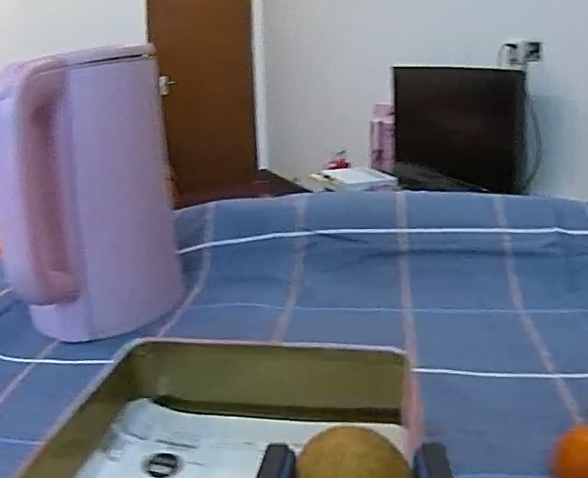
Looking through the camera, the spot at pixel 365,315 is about 0.385 meters away.
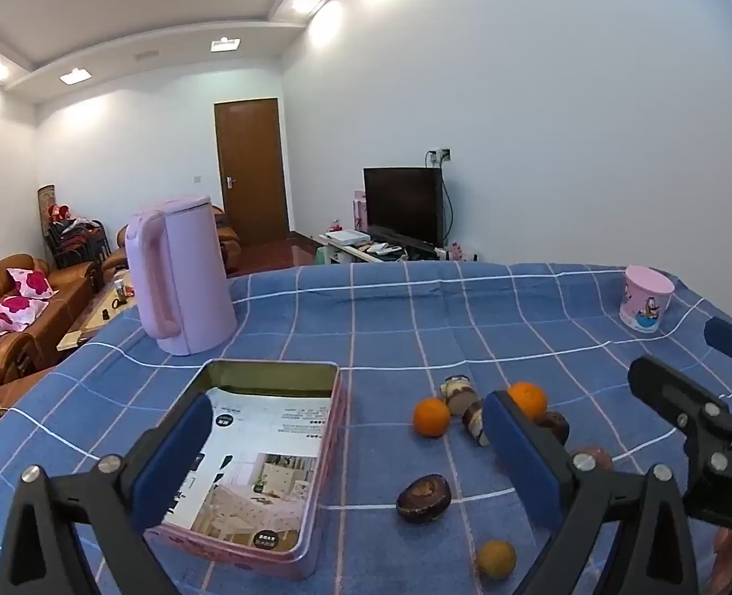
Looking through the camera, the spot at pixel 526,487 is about 0.068 meters away.
